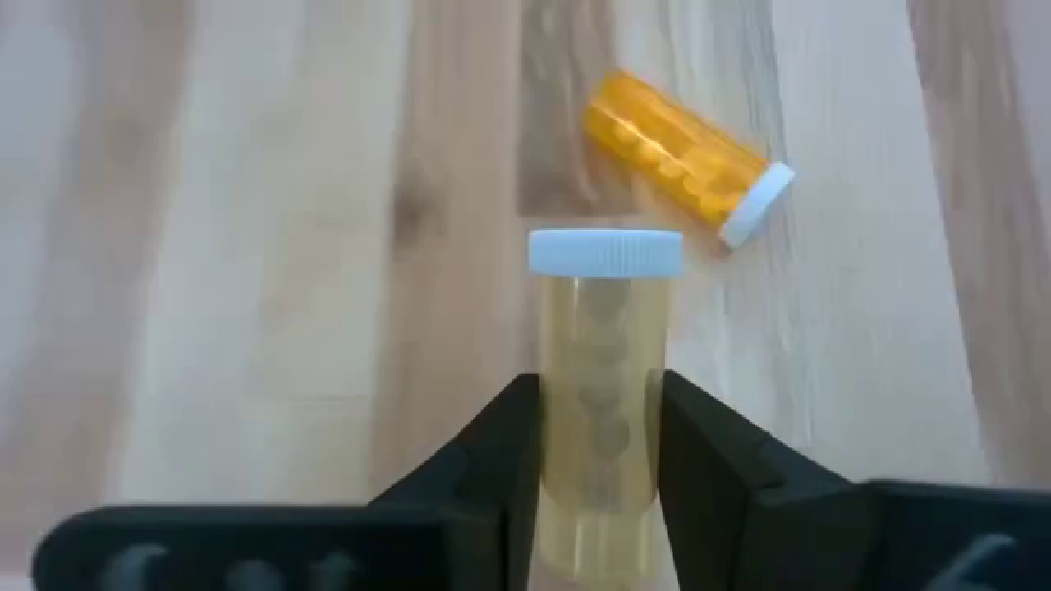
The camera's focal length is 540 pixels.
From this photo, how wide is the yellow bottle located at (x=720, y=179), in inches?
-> 0.9 inches
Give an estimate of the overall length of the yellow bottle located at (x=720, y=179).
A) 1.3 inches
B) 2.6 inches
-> B
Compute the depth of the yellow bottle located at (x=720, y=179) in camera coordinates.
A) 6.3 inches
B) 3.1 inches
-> A
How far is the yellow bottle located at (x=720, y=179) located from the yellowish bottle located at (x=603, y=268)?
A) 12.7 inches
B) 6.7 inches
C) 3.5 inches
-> C
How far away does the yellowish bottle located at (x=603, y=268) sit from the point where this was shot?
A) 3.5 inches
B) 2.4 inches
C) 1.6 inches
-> A
